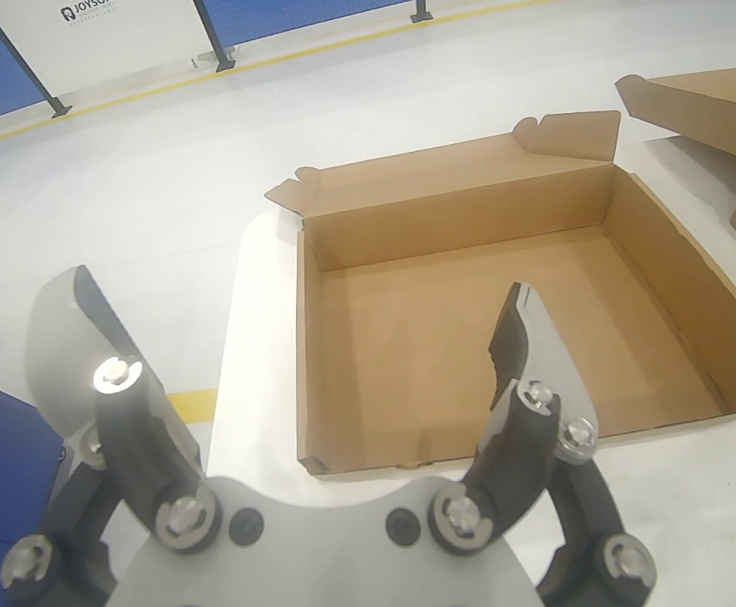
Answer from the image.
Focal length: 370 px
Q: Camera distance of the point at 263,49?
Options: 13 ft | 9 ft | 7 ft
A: 9 ft
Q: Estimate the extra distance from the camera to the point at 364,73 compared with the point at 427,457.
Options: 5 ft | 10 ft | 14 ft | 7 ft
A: 7 ft
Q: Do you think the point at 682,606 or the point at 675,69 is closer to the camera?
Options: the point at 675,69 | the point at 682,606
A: the point at 682,606
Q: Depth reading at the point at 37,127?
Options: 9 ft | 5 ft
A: 9 ft
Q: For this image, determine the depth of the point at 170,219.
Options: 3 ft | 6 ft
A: 6 ft
